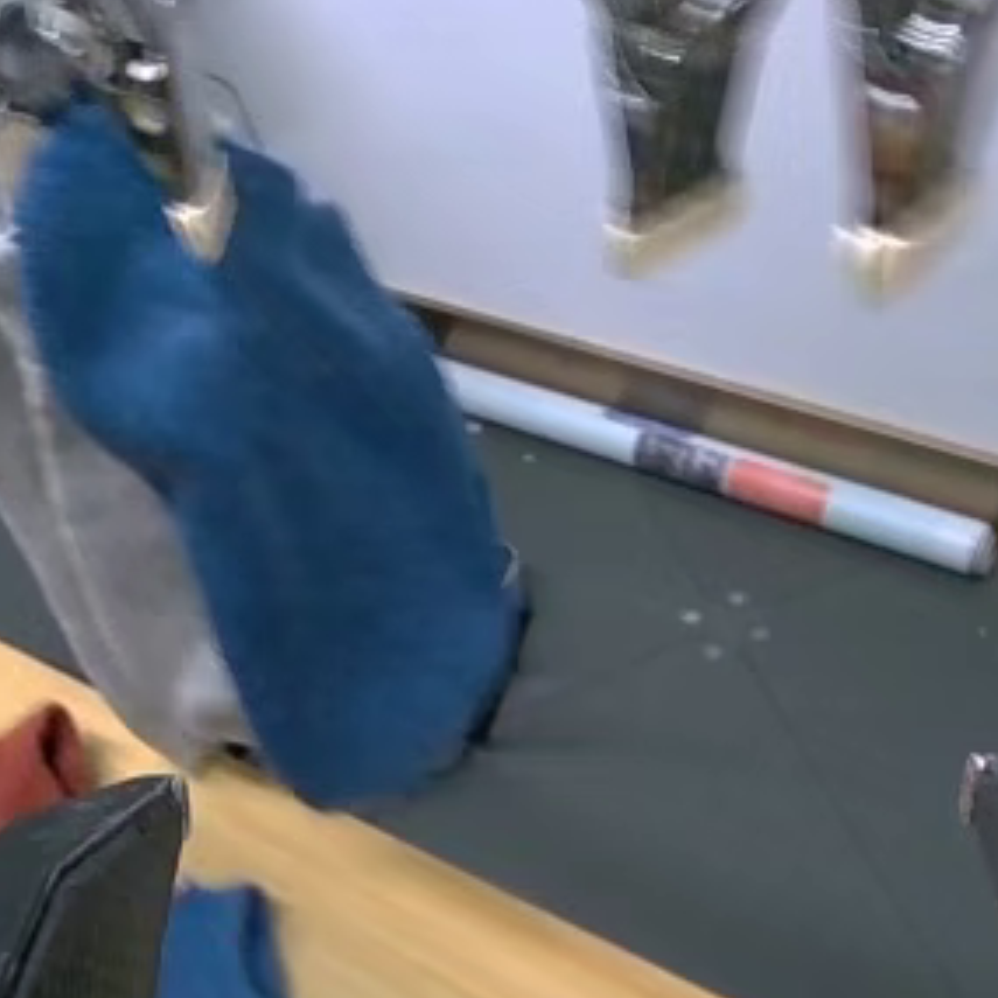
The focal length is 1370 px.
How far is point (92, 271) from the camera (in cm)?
26.6
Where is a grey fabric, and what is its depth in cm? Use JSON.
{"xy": [92, 530], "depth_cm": 34.7}
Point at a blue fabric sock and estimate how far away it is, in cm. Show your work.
Pixel: (264, 383)
Edge pixels: (93, 107), (461, 748)
Size in the image = √((461 - 93)² + (748 - 107)²) = 739 px
Physical size ≈ 16.8 cm
Distance = focal length × physical size / size in the image = 1370 × 16.8 / 739 = 31.1 cm
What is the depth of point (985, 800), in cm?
10.4
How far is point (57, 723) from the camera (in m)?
0.411
